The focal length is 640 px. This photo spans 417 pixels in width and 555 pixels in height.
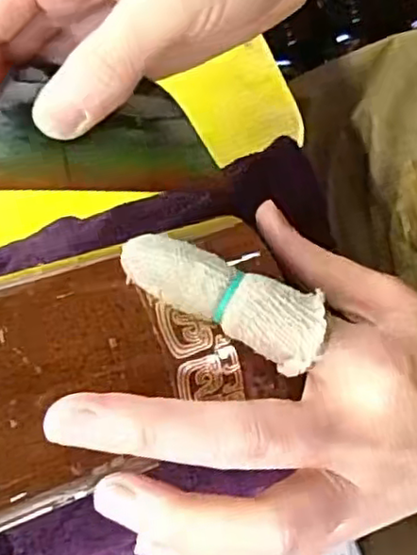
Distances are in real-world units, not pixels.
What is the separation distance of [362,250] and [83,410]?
0.883ft

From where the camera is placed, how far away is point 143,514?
7.09 inches

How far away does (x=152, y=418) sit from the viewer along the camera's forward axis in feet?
0.564

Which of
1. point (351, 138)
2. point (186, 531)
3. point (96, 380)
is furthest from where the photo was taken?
point (351, 138)

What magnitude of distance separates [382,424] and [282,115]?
185mm

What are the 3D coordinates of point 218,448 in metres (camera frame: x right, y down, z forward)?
(0.003, 0.046, 0.175)

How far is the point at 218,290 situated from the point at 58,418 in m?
0.059

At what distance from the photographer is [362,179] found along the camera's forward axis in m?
0.417

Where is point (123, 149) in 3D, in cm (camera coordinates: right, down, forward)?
(-3.0, -4.5, 22.6)

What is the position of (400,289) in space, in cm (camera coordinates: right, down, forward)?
(7.3, 0.5, 24.1)

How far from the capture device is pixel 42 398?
0.194 meters

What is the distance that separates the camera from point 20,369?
0.195 metres

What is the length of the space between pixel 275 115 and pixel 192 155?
0.108 meters

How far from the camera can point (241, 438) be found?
0.579 ft

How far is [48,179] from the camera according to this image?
210mm

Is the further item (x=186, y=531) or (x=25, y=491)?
(x=25, y=491)

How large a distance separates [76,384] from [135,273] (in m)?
0.038

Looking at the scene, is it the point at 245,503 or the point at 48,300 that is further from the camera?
the point at 48,300

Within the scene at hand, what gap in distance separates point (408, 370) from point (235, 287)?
6.1 cm

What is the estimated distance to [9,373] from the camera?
0.635ft

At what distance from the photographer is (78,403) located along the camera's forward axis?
0.554 ft

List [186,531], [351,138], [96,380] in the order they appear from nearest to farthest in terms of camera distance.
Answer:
[186,531]
[96,380]
[351,138]
